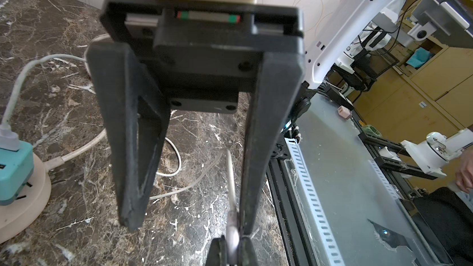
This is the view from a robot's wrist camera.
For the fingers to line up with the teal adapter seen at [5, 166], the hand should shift 192 millimetres to the left.
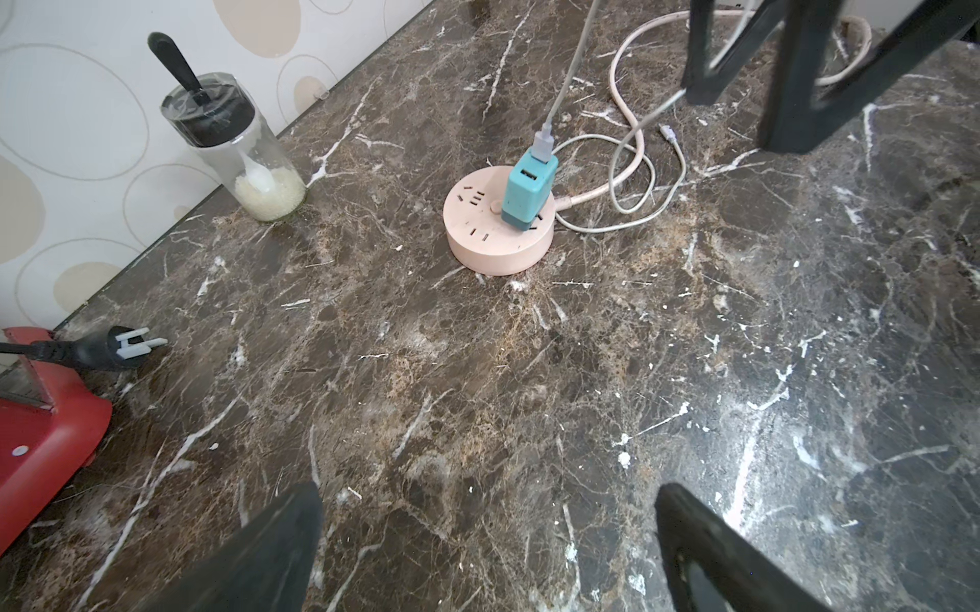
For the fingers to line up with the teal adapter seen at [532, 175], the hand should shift 34 millimetres to the right.
